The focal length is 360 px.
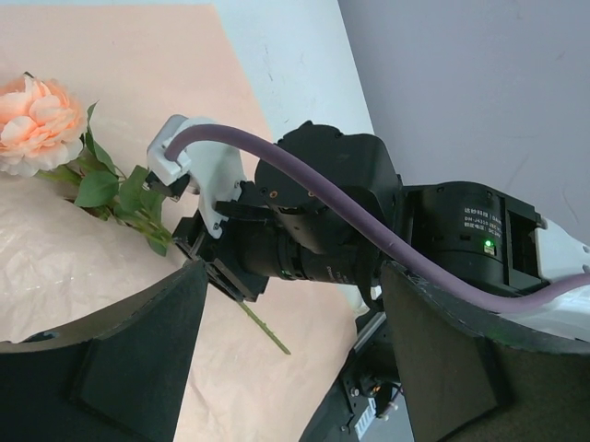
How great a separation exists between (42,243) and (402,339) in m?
0.292

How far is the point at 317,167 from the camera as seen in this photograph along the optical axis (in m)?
0.177

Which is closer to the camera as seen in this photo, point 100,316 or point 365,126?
point 100,316

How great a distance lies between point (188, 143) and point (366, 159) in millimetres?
100

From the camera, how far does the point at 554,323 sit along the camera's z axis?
0.724ft

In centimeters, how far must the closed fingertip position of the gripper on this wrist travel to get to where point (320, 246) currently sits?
5.8

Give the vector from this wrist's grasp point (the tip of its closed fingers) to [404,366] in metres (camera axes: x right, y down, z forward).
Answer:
(0.038, 0.030, -0.028)

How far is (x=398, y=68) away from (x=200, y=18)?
454 mm

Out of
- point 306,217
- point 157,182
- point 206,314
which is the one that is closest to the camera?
point 306,217

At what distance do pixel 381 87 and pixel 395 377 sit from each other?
58.1cm

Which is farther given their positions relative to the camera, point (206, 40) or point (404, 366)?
point (206, 40)

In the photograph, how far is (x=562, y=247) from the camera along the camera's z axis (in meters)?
0.221

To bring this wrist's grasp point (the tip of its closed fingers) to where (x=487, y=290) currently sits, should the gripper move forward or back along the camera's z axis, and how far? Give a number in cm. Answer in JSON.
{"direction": "forward", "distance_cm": 3.7}

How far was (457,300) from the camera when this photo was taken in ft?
0.326

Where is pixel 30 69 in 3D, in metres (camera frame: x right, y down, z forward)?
(-0.221, -0.131, 0.298)

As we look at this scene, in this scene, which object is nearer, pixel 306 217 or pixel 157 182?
pixel 306 217

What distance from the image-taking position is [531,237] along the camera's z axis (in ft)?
0.719

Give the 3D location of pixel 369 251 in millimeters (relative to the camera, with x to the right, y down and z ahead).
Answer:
(41, 14, 206)

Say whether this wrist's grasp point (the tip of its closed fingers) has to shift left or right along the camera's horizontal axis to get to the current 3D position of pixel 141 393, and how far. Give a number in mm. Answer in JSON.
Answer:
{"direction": "left", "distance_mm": 37}

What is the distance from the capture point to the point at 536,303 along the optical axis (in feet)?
0.626

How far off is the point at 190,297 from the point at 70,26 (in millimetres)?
335

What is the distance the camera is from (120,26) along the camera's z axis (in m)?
0.366

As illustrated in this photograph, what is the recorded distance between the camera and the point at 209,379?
0.386 metres

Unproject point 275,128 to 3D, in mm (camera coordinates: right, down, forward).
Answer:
(-31, -143, 526)

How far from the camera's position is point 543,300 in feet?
0.634

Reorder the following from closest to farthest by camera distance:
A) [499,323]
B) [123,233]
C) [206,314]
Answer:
[499,323], [123,233], [206,314]

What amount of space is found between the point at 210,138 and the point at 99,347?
0.136 meters
